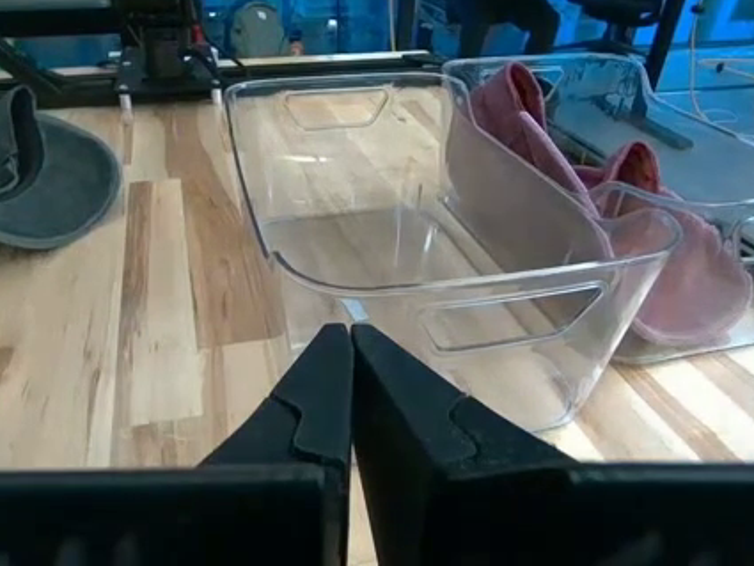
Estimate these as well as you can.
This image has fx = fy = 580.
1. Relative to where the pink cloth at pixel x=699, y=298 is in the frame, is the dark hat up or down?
up
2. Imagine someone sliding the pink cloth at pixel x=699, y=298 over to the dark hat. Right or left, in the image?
left
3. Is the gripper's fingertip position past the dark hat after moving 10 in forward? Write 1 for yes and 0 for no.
0
